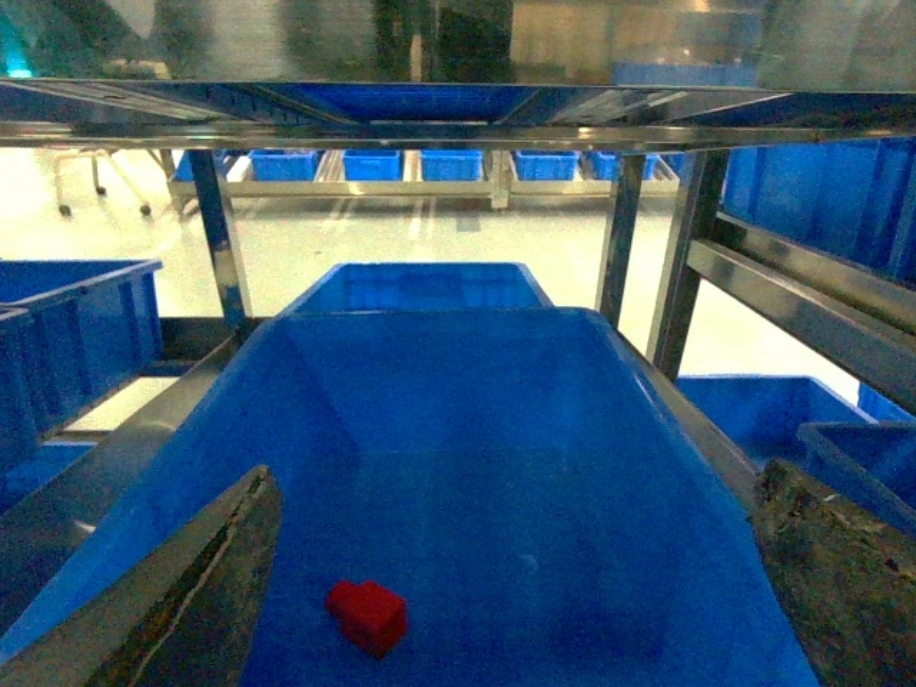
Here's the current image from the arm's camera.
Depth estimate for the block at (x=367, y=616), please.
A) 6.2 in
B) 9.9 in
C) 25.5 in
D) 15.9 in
D
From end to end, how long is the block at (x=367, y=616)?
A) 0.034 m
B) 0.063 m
B
